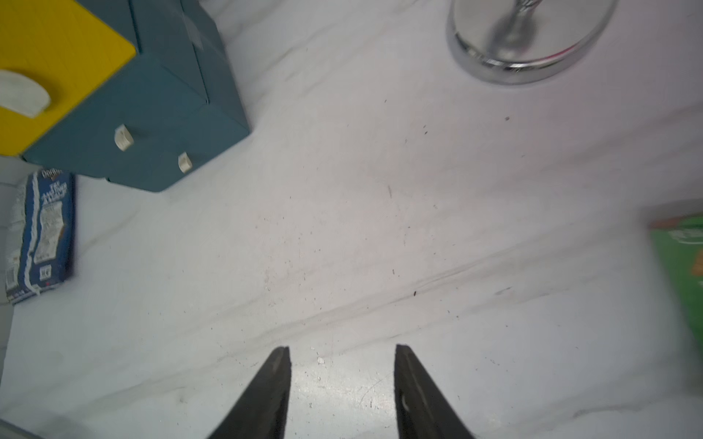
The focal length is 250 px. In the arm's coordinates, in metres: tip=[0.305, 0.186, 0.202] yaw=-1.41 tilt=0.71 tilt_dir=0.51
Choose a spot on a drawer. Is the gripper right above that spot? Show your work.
Drawer: pixel (145, 99)
Where the gripper would land: (392, 303)
Error right in the image ≈ -0.226 m
Error up in the image ≈ 0.188 m
Image right, in the arm's axes = (cos(yaw), sin(yaw)) = (cos(-1.41), sin(-1.41)) = (0.160, -0.987)
Image up, in the arm's axes = (-sin(yaw), cos(yaw)) = (0.987, 0.160)
Move = error right × image right + error up × image up = -0.226 × (0.160, -0.987) + 0.188 × (0.987, 0.160) = (0.149, 0.253) m
Goal = tip + move = (0.305, 0.186) + (0.149, 0.253) = (0.454, 0.439) m
Distance to move = √(0.149² + 0.253²) = 0.294 m
Lined up (within 0.02 m)? 0.294 ≥ 0.02, so no
